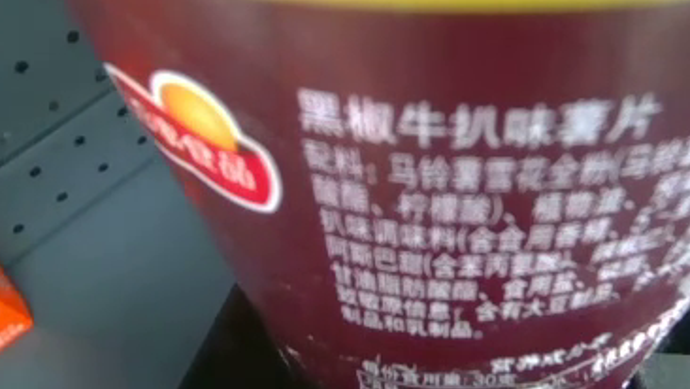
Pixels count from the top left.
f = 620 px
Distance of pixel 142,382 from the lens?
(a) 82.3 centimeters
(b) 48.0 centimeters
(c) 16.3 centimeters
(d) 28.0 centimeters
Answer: (d) 28.0 centimeters
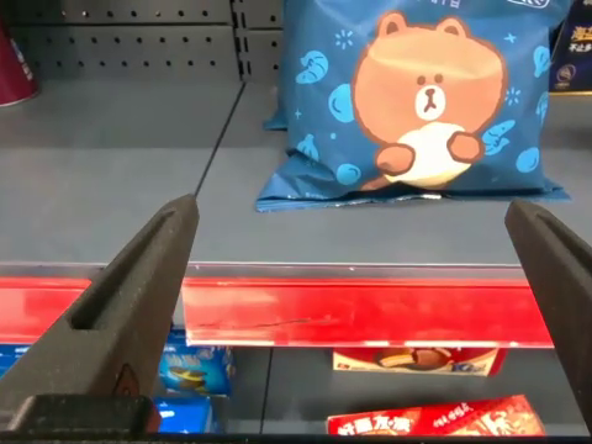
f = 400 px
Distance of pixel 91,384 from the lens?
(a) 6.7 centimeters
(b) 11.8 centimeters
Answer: (a) 6.7 centimeters
